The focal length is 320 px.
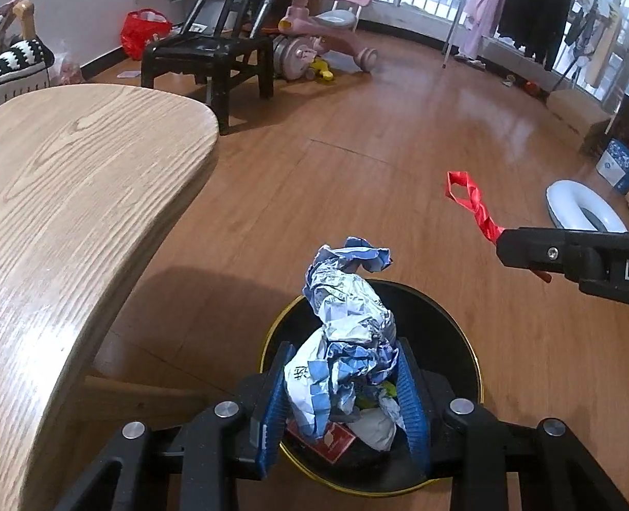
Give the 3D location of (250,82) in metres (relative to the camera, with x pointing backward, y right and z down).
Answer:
(-1.272, -0.305, -0.789)

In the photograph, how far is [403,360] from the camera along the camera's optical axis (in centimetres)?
9.9

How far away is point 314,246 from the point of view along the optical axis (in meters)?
0.726

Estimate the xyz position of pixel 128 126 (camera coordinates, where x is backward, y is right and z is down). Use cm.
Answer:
(-20.2, -14.7, -10.2)

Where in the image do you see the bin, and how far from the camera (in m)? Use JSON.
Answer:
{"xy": [464, 348], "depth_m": 0.331}

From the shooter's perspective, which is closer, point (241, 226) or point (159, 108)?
point (159, 108)

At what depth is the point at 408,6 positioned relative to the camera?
2261mm

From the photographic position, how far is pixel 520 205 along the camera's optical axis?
0.963m

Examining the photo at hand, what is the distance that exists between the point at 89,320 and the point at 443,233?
2.720 ft

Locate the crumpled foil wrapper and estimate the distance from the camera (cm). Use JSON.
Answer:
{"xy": [343, 343], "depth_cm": 10.3}

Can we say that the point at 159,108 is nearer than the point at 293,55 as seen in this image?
Yes

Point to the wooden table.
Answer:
[55, 223]

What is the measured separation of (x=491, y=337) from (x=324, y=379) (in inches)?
26.68

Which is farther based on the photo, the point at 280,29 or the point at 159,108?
the point at 280,29

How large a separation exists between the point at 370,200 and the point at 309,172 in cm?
19.5

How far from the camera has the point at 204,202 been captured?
0.777m

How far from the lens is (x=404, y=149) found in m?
1.047

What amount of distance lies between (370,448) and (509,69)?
10.421ft

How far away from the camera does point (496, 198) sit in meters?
0.953

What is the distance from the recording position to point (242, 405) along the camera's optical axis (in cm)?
7.8
